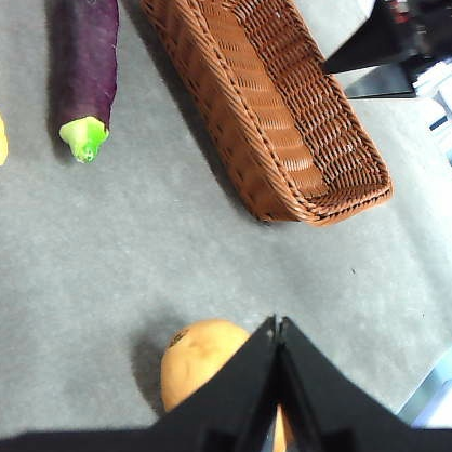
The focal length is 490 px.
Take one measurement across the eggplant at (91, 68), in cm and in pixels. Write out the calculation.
Actual span ≈ 4.6 cm
Edge pixels: (51, 68), (116, 68)
Span in the image = 116 - 51 = 65 px
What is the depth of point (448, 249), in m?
0.713
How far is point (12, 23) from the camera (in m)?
0.324
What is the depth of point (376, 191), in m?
0.474
